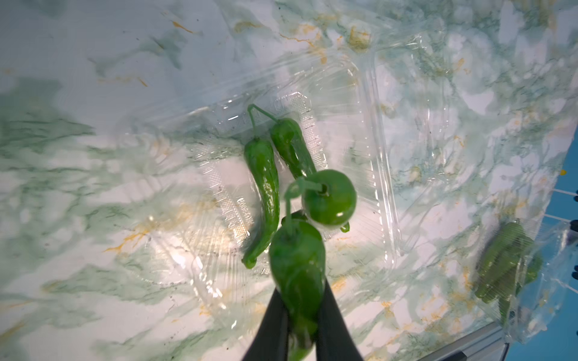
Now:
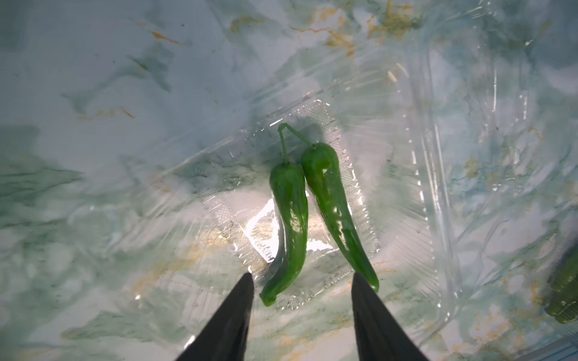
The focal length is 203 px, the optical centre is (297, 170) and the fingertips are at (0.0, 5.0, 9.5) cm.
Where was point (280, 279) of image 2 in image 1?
[258, 243]
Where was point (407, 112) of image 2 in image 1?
[363, 111]
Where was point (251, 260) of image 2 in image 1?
[234, 224]
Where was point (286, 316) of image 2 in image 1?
[260, 283]
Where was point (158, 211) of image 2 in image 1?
[157, 171]
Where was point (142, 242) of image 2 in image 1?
[138, 198]
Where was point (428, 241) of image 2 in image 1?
[380, 221]
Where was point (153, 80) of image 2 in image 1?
[167, 58]
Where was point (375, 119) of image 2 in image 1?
[340, 114]
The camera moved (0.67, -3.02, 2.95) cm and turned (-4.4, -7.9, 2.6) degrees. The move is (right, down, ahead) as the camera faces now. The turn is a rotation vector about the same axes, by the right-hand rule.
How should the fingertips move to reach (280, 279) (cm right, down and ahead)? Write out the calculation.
Same point in image 1: (258, 243)
Lens distortion: small
With the camera's turn undone = (258, 243) rotated by (4.4, 7.9, -2.6) degrees = (290, 226)
Disparity in y = 226 - 279 = -53 px
Pixels from centre = 226 - 170 = 56 px
Depth = (focal length * move down - pixels from centre * move ahead) / disparity = (203 * (-3.02) - 56 * 2.95) / (-53) = (-613.06 - 165.2) / (-53) = -778.26 / (-53) = 14.7 cm
Right of the camera: about -1.2 cm
Down from the camera: about 7.4 cm
Offset = (right, down, depth) - fingertips = (-1.2, 7.4, 14.7) - (0.0, 5.0, 9.5) = (-1.2, 2.4, 5.2) cm
Between the fingers? no
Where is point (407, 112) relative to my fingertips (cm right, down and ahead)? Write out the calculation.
Same point in image 1: (363, 111)
Lens distortion: small
With the camera's turn undone = (363, 111) rotated by (4.4, 7.9, -2.6) degrees = (395, 86)
Disparity in y = 86 - 112 = -26 px
Pixels from centre = 86 - 170 = -84 px
Depth = (focal length * move down - pixels from centre * move ahead) / disparity = (203 * (-3.02) - (-84) * 2.95) / (-26) = (-613.06 - (-247.8)) / (-26) = -365.26 / (-26) = 14.0 cm
Right of the camera: about 7.6 cm
Down from the camera: about -3.8 cm
Offset = (right, down, depth) - fingertips = (7.6, -3.8, 14.0) - (0.0, 5.0, 9.5) = (7.6, -8.8, 4.5) cm
Between the fingers? no
